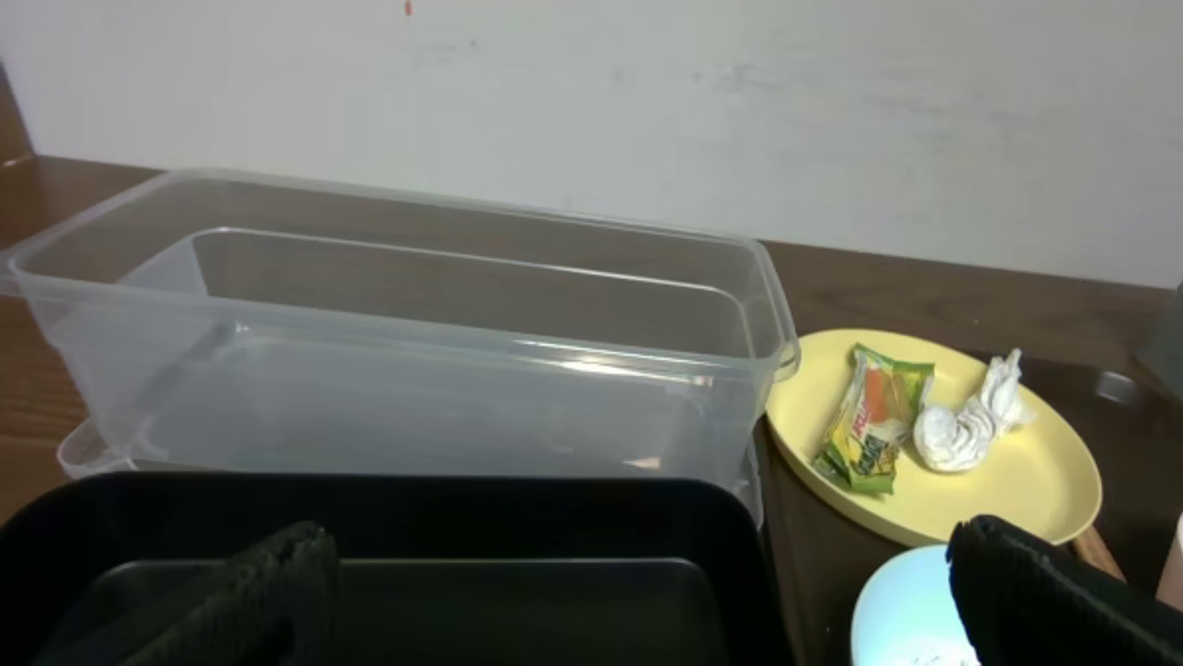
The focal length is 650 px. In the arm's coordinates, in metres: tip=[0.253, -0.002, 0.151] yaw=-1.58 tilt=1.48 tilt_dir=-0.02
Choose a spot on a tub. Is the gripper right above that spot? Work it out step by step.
Tub: pixel (400, 325)
Where the gripper would land: below the picture
Gap right in the picture ≈ -0.084 m
Gap up in the picture ≈ 0.143 m
Picture right, in the arm's axes = (cos(yaw), sin(yaw)) = (cos(-1.58), sin(-1.58)) = (-0.009, -1.000)
Picture up, in the arm's axes = (-sin(yaw), cos(yaw)) = (1.000, -0.009)
Move = gap right × picture right + gap up × picture up = -0.084 × (-0.009, -1.000) + 0.143 × (1.000, -0.009) = (0.144, 0.083) m
New position = tip + move = (0.253, -0.002) + (0.144, 0.083) = (0.397, 0.081) m
Distance to move = √(0.144² + 0.083²) = 0.166 m
Lined up (within 0.02 m)? 0.166 ≥ 0.02, so no
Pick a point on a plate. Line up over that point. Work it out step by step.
Plate: pixel (1044, 488)
Where the gripper would land: below the picture
Gap right in the picture ≈ 0.243 m
Gap up in the picture ≈ 0.191 m
Picture right, in the arm's axes = (cos(yaw), sin(yaw)) = (cos(-1.58), sin(-1.58)) = (-0.009, -1.000)
Picture up, in the arm's axes = (-sin(yaw), cos(yaw)) = (1.000, -0.009)
Move = gap right × picture right + gap up × picture up = 0.243 × (-0.009, -1.000) + 0.191 × (1.000, -0.009) = (0.189, -0.245) m
New position = tip + move = (0.253, -0.002) + (0.189, -0.245) = (0.442, -0.247) m
Distance to move = √(0.189² + (-0.245)²) = 0.309 m
Already lined up (within 0.02 m)? 0.309 ≥ 0.02, so no
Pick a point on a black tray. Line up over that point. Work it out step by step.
Black tray: pixel (400, 565)
Where the gripper would land: below the picture
Gap right in the picture ≈ -0.079 m
Gap up in the picture ≈ 0.114 m
Picture right, in the arm's axes = (cos(yaw), sin(yaw)) = (cos(-1.58), sin(-1.58)) = (-0.009, -1.000)
Picture up, in the arm's axes = (-sin(yaw), cos(yaw)) = (1.000, -0.009)
Move = gap right × picture right + gap up × picture up = -0.079 × (-0.009, -1.000) + 0.114 × (1.000, -0.009) = (0.115, 0.078) m
New position = tip + move = (0.253, -0.002) + (0.115, 0.078) = (0.368, 0.076) m
Distance to move = √(0.115² + 0.078²) = 0.139 m
Already lined up (within 0.02 m)? 0.139 ≥ 0.02, so no
